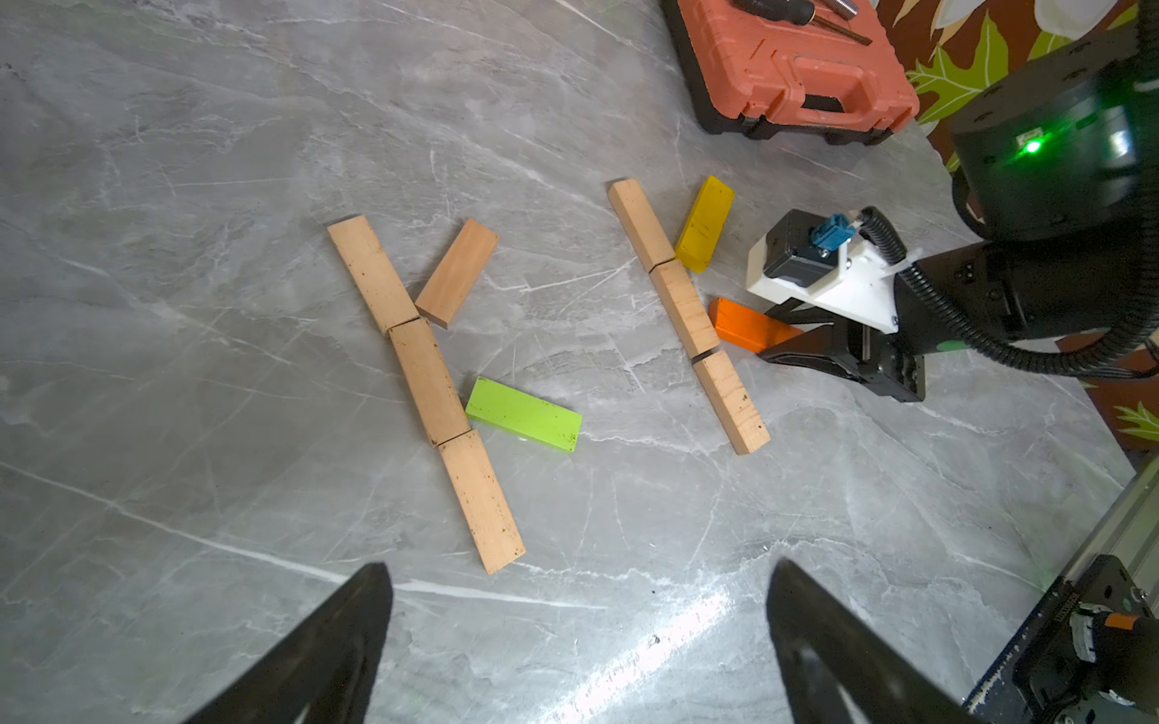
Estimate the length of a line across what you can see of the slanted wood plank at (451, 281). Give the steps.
Real size ≈ 7.5 cm
Endpoints: (429, 318), (486, 228)
Size in the image = √((486 - 429)² + (318 - 228)²) = 107 px
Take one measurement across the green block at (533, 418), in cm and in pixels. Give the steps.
Real size ≈ 7.5 cm
Endpoints: (470, 395), (578, 435)
Size in the image = √((578 - 470)² + (435 - 395)²) = 115 px
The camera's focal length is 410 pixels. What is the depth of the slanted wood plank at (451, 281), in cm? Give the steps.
Depth = focal length × real size / size in the image = 410 × 7.5 / 107 = 28.7 cm
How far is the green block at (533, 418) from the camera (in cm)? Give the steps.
Depth = focal length × real size / size in the image = 410 × 7.5 / 115 = 26.7 cm
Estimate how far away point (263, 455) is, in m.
0.228
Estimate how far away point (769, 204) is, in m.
0.418
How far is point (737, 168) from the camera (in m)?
0.418
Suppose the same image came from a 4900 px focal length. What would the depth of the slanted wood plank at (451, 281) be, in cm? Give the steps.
Depth = focal length × real size / size in the image = 4900 × 7.5 / 107 = 343.5 cm
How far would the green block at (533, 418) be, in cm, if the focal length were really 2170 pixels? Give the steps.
Depth = focal length × real size / size in the image = 2170 × 7.5 / 115 = 141.5 cm
